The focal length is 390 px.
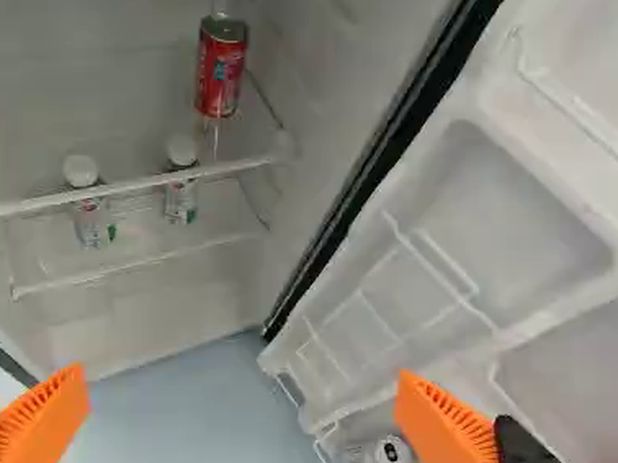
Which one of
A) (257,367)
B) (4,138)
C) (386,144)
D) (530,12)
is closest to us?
(530,12)

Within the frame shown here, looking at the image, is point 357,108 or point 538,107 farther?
point 357,108

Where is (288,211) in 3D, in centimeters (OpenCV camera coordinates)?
(-3.3, -2.7, 59.7)

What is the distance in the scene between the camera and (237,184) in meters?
0.709

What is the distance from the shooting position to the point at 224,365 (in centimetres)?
71.3

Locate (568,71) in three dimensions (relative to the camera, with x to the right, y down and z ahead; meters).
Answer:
(0.158, -0.096, 0.286)

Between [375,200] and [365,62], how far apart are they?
0.142 meters

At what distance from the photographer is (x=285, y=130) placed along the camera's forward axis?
551 mm

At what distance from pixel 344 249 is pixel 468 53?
0.620 ft

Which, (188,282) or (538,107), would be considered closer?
(538,107)

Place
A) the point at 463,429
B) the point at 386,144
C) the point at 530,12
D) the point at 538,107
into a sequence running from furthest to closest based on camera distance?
the point at 386,144 > the point at 538,107 > the point at 530,12 > the point at 463,429

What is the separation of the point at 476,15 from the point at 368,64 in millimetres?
105

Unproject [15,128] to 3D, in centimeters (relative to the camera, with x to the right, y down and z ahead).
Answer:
(-44.2, -15.8, 55.5)

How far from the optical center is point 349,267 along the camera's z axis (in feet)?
1.389

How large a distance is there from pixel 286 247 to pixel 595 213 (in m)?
0.426

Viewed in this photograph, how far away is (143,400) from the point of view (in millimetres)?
620

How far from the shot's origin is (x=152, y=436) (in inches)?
23.29

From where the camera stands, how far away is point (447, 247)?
0.337 meters

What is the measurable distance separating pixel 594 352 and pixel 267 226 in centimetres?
46.5

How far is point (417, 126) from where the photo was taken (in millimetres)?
383

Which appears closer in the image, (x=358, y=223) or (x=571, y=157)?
(x=571, y=157)

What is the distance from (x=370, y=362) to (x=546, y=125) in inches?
11.38

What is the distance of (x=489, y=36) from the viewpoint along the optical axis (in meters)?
0.260
